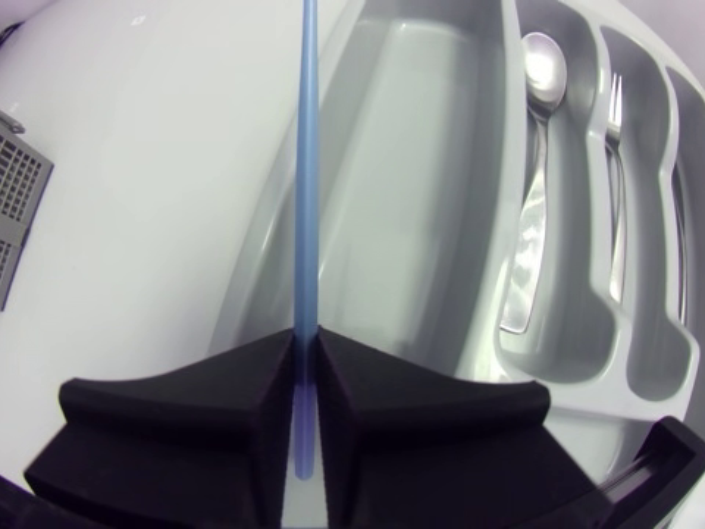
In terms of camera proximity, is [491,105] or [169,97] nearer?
[491,105]

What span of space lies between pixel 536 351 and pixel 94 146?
32.7cm

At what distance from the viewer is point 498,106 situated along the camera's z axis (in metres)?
0.129

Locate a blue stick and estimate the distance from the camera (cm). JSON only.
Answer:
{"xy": [306, 177], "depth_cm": 9.6}

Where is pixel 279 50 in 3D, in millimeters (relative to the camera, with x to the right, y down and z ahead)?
(-48, -155, 202)

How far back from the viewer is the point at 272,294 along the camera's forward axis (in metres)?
0.126

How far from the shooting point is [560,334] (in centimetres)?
14.1

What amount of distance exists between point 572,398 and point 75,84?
0.460 metres

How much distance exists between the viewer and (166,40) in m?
0.221

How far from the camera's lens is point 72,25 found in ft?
0.906

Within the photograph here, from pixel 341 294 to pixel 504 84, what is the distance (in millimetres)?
125

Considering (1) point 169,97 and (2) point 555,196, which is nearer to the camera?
(2) point 555,196

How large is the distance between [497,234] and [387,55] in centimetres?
15.3

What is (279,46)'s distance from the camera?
0.668 feet

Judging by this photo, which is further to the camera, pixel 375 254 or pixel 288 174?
pixel 375 254

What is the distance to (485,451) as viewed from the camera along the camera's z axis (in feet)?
0.139

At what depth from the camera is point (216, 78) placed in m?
0.199

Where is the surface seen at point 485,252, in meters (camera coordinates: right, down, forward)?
(0.047, -0.004, 0.112)
